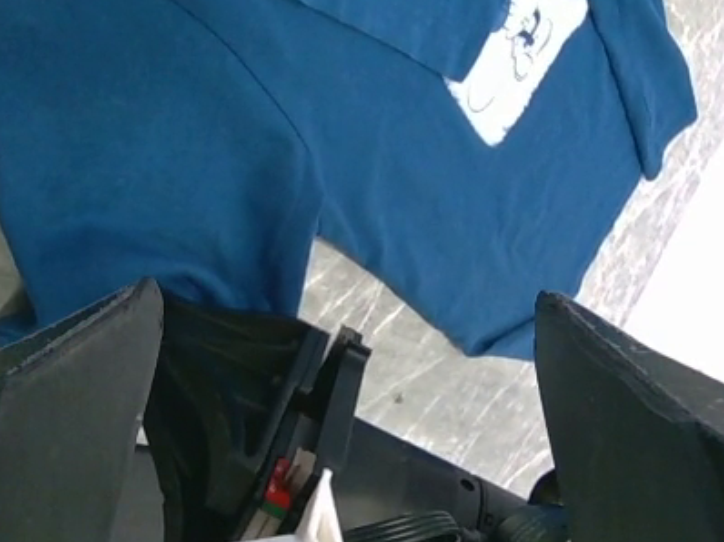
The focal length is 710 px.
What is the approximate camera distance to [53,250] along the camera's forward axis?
274mm

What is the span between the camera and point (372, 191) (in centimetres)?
40.6

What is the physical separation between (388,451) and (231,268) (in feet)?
0.416

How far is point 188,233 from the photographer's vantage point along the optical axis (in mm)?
319

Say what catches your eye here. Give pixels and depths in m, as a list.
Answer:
- shirt (213,50): 0.288 m

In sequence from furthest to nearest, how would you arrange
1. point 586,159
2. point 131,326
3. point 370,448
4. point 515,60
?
point 586,159, point 515,60, point 370,448, point 131,326

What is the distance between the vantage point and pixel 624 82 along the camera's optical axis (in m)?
0.591

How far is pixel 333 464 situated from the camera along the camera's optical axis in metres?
0.233

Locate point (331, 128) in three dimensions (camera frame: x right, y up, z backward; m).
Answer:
(-0.015, 0.073, -0.361)

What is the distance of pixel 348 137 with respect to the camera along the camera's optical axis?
1.221 ft

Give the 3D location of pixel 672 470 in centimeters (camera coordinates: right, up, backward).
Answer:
(3.5, -2.2, -8.1)

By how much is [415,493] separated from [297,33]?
0.202 m

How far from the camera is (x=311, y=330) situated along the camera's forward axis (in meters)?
0.293

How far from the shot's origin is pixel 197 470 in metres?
0.254

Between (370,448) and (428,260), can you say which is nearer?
(370,448)

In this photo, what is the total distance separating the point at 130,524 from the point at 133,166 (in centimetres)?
19.1

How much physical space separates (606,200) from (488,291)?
195 mm

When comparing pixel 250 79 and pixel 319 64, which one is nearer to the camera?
pixel 250 79
